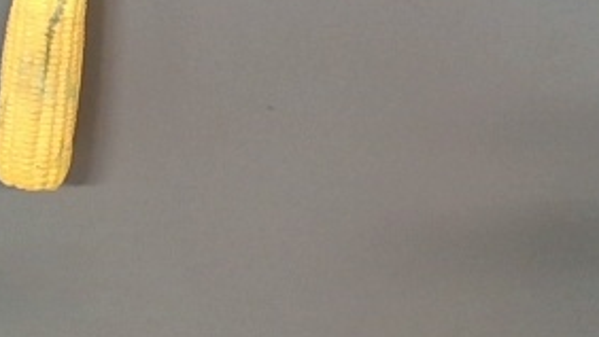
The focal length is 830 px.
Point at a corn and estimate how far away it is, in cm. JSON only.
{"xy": [43, 34], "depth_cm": 48.9}
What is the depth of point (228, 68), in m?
0.535
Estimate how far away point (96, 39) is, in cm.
53.3
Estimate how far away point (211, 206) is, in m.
0.555
